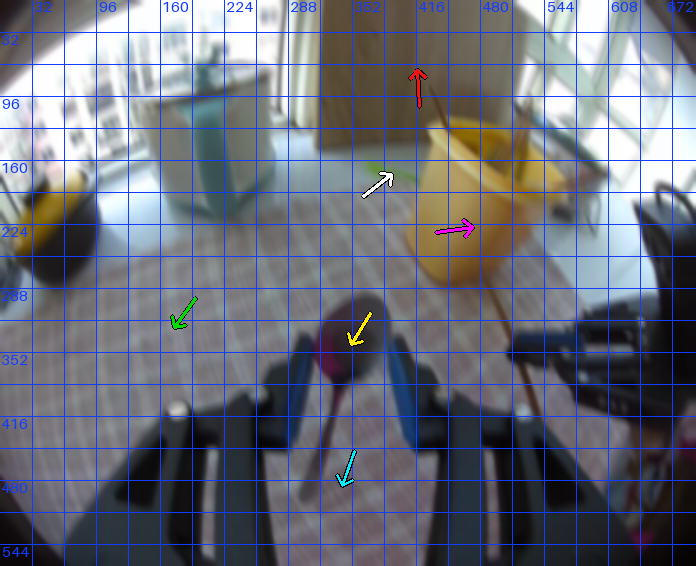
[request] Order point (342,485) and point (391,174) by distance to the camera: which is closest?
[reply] point (342,485)
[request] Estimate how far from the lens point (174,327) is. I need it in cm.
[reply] approx. 20.2 cm
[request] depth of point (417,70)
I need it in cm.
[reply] approx. 35.8 cm
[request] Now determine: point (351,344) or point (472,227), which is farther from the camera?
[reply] point (472,227)
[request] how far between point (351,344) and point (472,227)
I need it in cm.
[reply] approx. 14.7 cm
